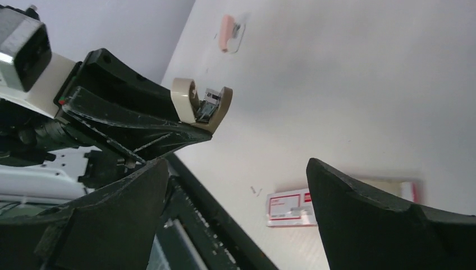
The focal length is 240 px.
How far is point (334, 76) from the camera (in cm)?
28.4
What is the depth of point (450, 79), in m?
0.20
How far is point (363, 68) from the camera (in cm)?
26.0
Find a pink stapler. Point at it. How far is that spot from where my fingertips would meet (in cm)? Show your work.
Where the fingertips would meet: pixel (237, 163), depth: about 14.9 cm
Pink stapler: pixel (232, 29), depth: about 45.4 cm
Ahead = object depth - fingertip depth = 45.4 - 14.9 = 30.5 cm
Right of the fingertips: about -1.3 cm
Down from the fingertips: about -21.6 cm
Straight-line distance = sqrt(ahead^2 + right^2 + down^2) = sqrt(30.5^2 + (-1.3)^2 + (-21.6)^2) = 37.4 cm
